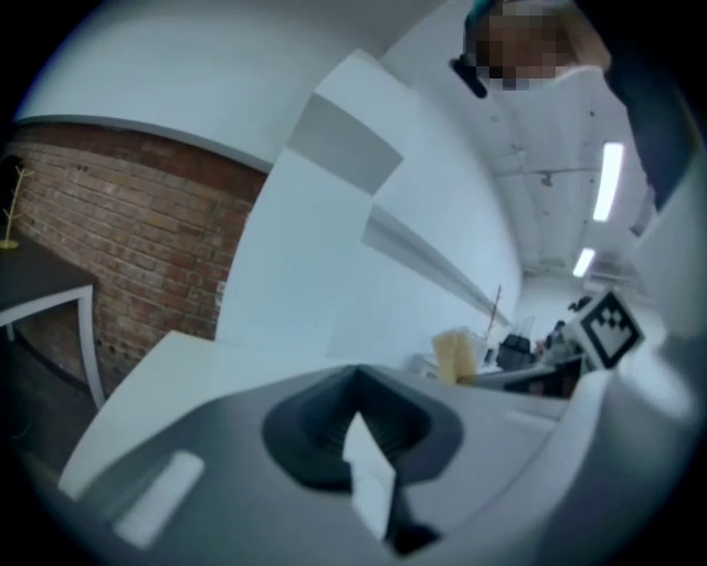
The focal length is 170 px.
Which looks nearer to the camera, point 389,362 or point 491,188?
point 389,362

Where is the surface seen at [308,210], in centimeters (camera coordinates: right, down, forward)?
(-15.6, -25.0, 53.7)

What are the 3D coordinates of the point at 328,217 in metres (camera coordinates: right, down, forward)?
(-0.092, -0.238, 0.576)

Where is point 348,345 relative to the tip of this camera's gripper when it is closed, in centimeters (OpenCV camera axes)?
(-3.9, 29.9, 79.3)

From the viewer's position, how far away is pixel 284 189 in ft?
1.599

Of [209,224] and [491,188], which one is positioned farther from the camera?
[491,188]

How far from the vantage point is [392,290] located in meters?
1.018

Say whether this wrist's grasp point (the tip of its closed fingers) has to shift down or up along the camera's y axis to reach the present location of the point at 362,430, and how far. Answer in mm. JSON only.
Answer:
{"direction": "down", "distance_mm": 283}

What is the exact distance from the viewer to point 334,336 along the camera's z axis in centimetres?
84.9

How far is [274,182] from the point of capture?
46.9 cm

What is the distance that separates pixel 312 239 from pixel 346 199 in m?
0.210

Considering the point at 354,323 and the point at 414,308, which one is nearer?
the point at 354,323

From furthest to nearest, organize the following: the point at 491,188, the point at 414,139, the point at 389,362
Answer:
1. the point at 491,188
2. the point at 389,362
3. the point at 414,139

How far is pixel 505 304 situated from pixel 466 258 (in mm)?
2089

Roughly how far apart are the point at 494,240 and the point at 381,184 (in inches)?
73.66

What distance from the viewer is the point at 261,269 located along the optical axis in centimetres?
48.9

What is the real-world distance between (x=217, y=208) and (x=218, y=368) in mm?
588

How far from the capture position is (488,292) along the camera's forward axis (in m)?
1.648

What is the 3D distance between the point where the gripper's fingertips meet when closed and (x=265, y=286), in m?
0.491

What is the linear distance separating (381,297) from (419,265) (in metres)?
0.390

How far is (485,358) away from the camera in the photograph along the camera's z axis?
0.925 meters

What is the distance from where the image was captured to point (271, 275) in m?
0.506

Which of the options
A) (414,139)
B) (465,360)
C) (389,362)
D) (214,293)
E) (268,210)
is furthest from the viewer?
(389,362)

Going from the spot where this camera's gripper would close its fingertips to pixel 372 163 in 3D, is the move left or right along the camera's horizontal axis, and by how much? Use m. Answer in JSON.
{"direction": "right", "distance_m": 0.062}

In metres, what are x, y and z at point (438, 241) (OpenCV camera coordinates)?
(0.534, -0.264, 0.980)

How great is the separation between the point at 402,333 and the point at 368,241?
26.74 inches

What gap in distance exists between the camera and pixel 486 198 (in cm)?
144.1
